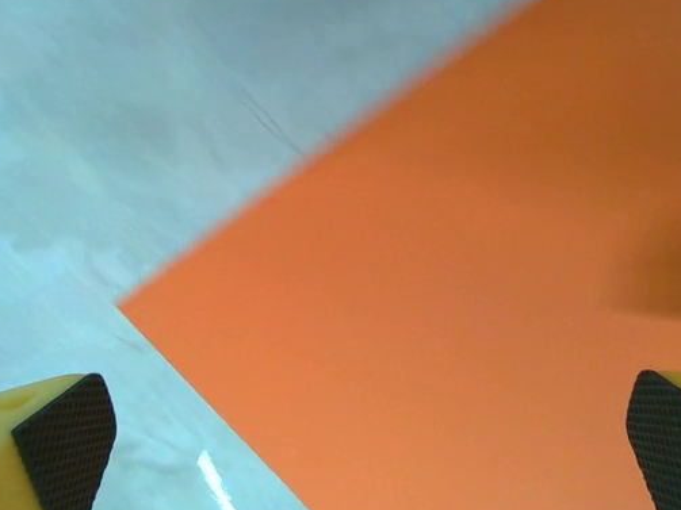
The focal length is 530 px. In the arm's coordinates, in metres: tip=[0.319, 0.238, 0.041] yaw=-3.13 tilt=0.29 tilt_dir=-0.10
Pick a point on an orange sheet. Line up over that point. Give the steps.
Orange sheet: pixel (412, 326)
Where the gripper would land: (409, 297)
Offset right in the image ≈ 0.001 m
Offset up in the image ≈ -0.008 m
Image right, in the arm's axes = (cos(yaw), sin(yaw)) = (cos(-3.13), sin(-3.13)) = (-1.000, -0.012)
Image up, in the arm's axes = (-sin(yaw), cos(yaw)) = (0.012, -1.000)
Move = offset right * image right + offset up * image up = 0.001 * (-1.000, -0.012) + (-0.008) * (0.012, -1.000) = (-0.001, 0.008) m
Target = tip + move = (0.319, 0.238) + (-0.001, 0.008) = (0.318, 0.246) m
Distance to move = sqrt((-0.001)^2 + 0.008^2) = 0.008 m
Already lined up (within 0.02 m)? 0.008 < 0.02, so yes
